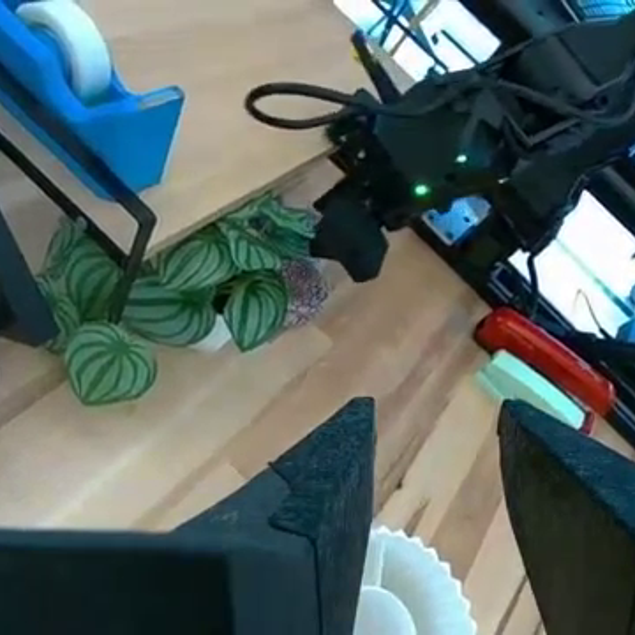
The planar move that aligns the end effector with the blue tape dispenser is 6.9 inches left and 3.7 inches up.
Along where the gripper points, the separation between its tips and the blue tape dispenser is 8.6 inches.
